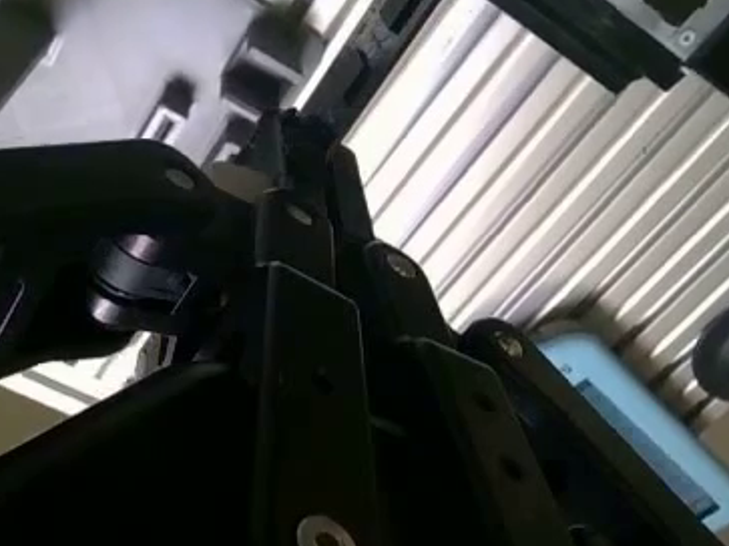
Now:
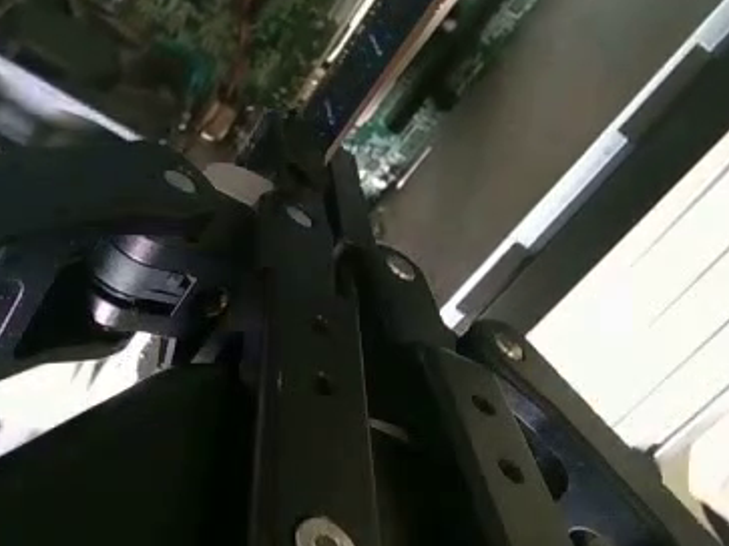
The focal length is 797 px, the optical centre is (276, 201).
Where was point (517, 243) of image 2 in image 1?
out of view
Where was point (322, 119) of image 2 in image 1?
moved
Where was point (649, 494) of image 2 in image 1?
on the gripper
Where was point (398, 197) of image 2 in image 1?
out of view
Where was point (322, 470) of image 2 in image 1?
on the gripper
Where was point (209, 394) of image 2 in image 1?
on the gripper
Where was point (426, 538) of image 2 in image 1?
on the gripper
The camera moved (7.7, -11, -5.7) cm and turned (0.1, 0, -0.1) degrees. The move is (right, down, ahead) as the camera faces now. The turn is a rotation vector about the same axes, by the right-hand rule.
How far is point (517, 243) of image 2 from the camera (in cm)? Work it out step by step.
Match in image 1: out of view, so can't triangulate
Depth by eye ≈ 25.2 cm
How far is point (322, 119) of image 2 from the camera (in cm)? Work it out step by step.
Match in image 1: it moved, so can't triangulate
Depth by eye ≈ 15.8 cm
